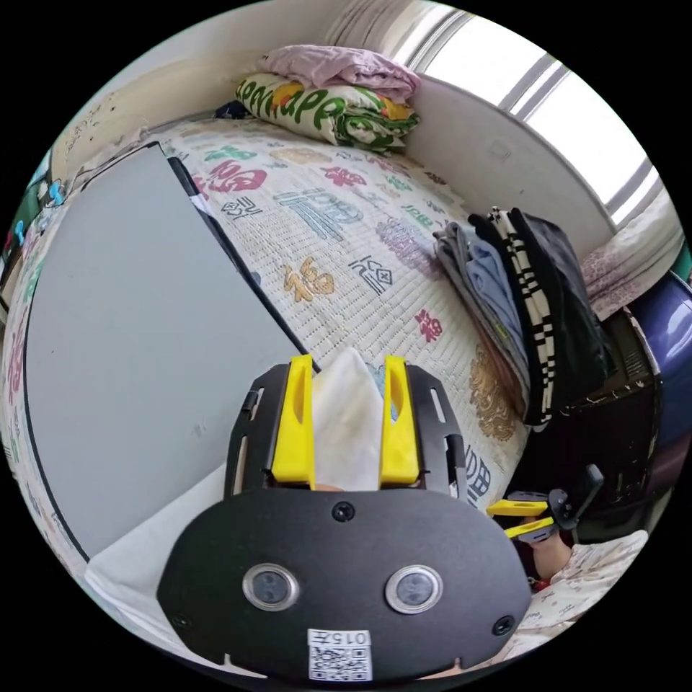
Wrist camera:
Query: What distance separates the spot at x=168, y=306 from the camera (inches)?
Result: approx. 7.5 in
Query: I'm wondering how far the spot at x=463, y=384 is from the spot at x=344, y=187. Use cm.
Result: approx. 56.2 cm
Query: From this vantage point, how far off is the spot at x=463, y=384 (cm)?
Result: approx. 30.9 cm
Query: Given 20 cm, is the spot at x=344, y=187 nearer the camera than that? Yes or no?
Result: no
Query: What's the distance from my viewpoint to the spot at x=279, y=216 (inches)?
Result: approx. 12.5 in
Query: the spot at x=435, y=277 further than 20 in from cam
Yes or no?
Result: no
